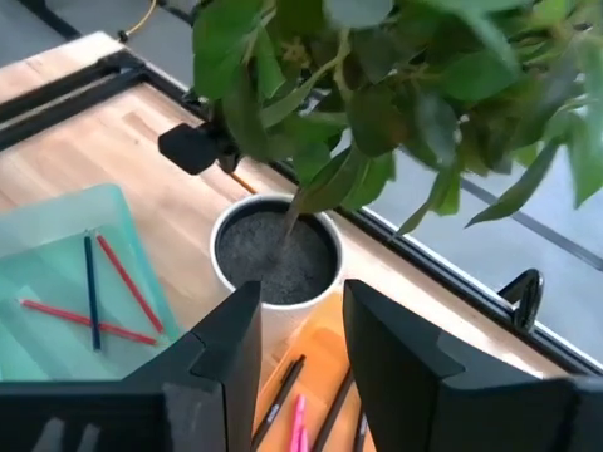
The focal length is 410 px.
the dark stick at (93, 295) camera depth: 464 millimeters
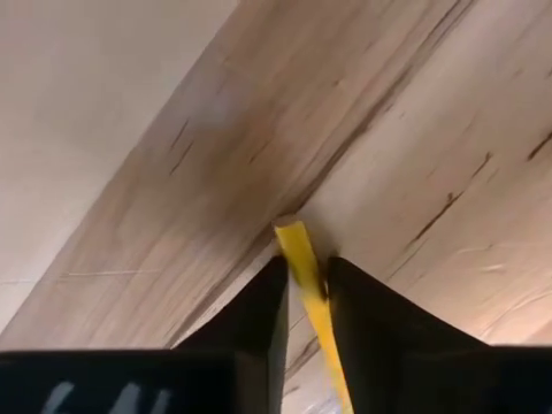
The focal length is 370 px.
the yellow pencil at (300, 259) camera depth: 102 millimeters
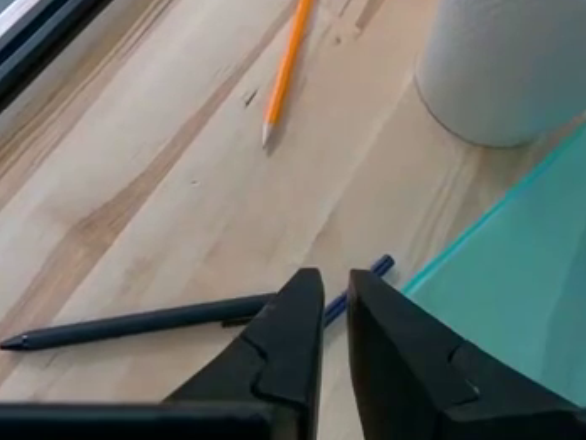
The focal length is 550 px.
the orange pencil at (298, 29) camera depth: 333 millimeters
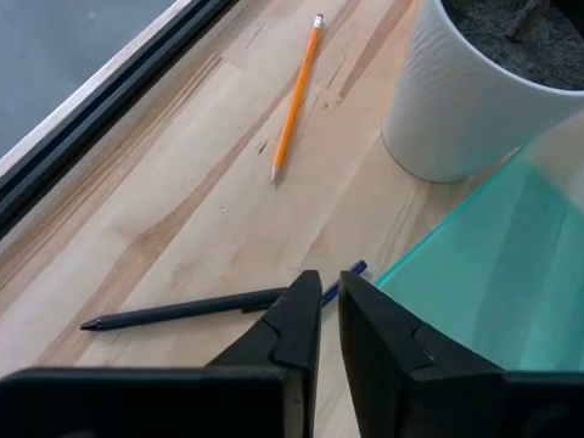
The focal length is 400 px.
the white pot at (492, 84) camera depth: 212 millimeters
